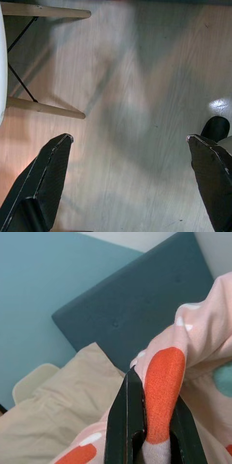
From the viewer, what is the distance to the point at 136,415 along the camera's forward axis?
2.71 inches

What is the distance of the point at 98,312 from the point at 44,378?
0.405m

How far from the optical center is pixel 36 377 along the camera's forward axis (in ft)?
3.143

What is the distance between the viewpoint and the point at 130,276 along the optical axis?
0.951 m

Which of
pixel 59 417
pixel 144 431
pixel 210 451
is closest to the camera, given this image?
pixel 144 431

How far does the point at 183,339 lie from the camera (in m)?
0.086

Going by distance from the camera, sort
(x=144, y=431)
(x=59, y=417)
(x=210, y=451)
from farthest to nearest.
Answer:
(x=59, y=417) > (x=210, y=451) > (x=144, y=431)

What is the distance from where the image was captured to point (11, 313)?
0.910 m

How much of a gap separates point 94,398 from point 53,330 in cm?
39.3

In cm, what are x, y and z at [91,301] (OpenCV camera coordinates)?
(-11.5, -21.6, 91.5)

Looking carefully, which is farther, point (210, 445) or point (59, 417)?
point (59, 417)

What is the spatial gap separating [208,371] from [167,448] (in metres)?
0.062

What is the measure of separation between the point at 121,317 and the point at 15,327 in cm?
49.4

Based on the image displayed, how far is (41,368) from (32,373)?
4.8 centimetres

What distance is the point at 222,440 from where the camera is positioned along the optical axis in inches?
4.09

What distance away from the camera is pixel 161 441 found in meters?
0.064

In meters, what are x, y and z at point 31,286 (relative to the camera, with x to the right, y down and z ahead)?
(-0.384, -0.279, 0.913)

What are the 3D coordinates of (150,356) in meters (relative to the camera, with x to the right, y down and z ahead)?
(0.015, 0.004, 0.085)

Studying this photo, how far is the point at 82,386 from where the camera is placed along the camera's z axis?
0.844 metres

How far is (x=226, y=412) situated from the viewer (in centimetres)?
11.0

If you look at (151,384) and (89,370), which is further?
(89,370)

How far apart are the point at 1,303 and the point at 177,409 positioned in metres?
1.003

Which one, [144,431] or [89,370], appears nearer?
[144,431]
